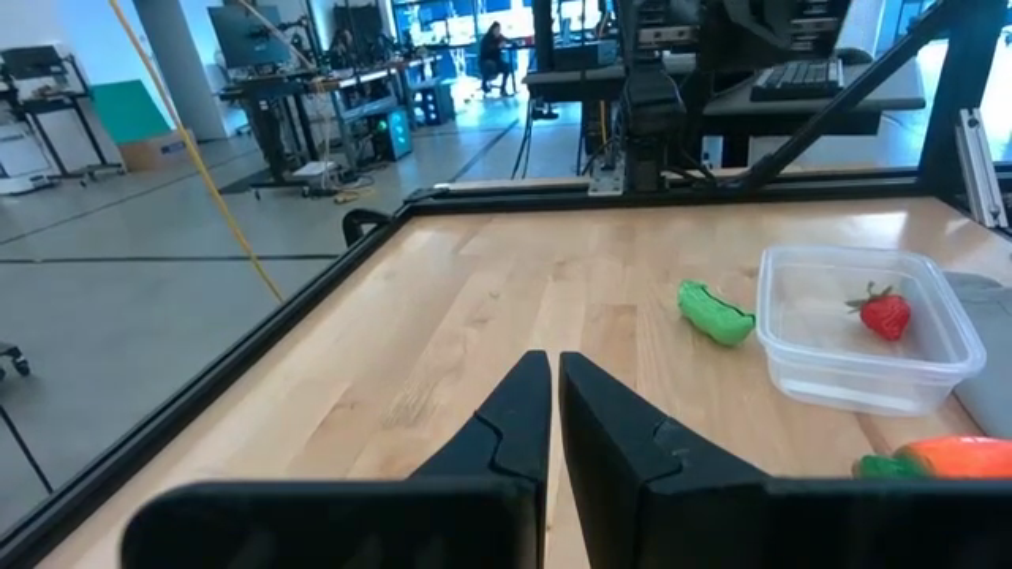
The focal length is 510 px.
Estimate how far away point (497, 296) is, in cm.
54.5
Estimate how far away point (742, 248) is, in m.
0.580
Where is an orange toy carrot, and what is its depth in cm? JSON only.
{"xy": [968, 463], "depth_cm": 26.9}
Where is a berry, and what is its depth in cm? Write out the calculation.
Position in the image: (883, 308)
Edges: (867, 326), (899, 295)
Size in the image = √((899 − 867)² + (326 − 295)²) = 45 px
Real size ≈ 3.3 cm
Distance from the camera = focal length × real size ÷ size in the image = 510 × 3.3 ÷ 45 = 37.4 cm
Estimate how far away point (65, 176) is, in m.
5.246
